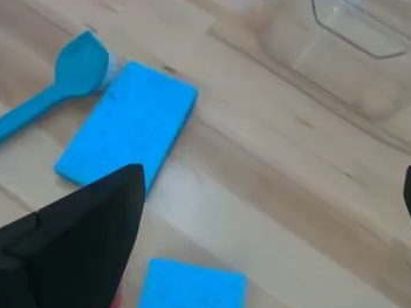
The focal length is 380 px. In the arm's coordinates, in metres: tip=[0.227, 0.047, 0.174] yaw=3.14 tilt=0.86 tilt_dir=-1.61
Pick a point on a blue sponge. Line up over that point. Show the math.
Blue sponge: at (128, 123)
Going straight down, the gripper lands at: (243, 266)
Gap right in the image ~ -0.093 m
Gap up in the image ~ 0.103 m
Image right, in the arm's axes = (cos(yaw), sin(yaw)) = (cos(3.14), sin(3.14)) = (-1.000, 0.002)
Image up, in the arm's axes = (-sin(yaw), cos(yaw)) = (-0.002, -1.000)
Move = gap right * image right + gap up * image up = -0.093 * (-1.000, 0.002) + 0.103 * (-0.002, -1.000) = (0.093, -0.103) m
Target = tip + move = (0.227, 0.047) + (0.093, -0.103) = (0.320, -0.056) m
Length of the move = sqrt(0.093**2 + (-0.103)**2) = 0.139 m
Lined up before the move (within 0.02 m)? 0.139 >= 0.02, so no
